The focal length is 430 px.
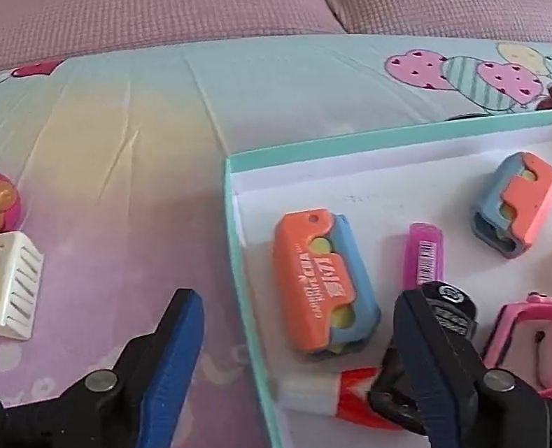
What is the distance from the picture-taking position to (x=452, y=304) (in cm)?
17.5

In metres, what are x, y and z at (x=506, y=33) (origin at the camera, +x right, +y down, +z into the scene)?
(0.270, -0.219, 0.415)

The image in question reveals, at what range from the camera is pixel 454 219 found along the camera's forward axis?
0.235 m

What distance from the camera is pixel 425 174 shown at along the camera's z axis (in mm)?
253

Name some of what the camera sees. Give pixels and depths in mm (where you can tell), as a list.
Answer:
- pink tube [425,261]: 208 mm
- cartoon-print cloth [130,156]: 263 mm
- white hair clip [1,286]: 180 mm
- black toy car [450,303]: 175 mm
- pink watch [543,338]: 185 mm
- teal-rimmed white tray [243,268]

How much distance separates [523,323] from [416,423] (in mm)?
93

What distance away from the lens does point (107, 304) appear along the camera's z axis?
0.688 ft

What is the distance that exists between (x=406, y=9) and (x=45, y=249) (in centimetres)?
43.0

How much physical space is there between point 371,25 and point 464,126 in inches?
9.40

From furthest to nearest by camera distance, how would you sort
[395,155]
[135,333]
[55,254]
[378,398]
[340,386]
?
[395,155], [55,254], [135,333], [340,386], [378,398]

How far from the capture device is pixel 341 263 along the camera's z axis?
19.8 centimetres

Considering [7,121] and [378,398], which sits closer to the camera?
[378,398]

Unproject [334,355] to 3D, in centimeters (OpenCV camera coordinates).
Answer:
(2.7, 6.1, 19.2)

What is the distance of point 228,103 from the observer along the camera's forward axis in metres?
0.291

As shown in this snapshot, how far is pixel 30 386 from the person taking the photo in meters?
0.181

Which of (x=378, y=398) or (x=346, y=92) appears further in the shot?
(x=346, y=92)

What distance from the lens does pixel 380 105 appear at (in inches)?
11.50

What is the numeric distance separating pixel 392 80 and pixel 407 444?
0.255m
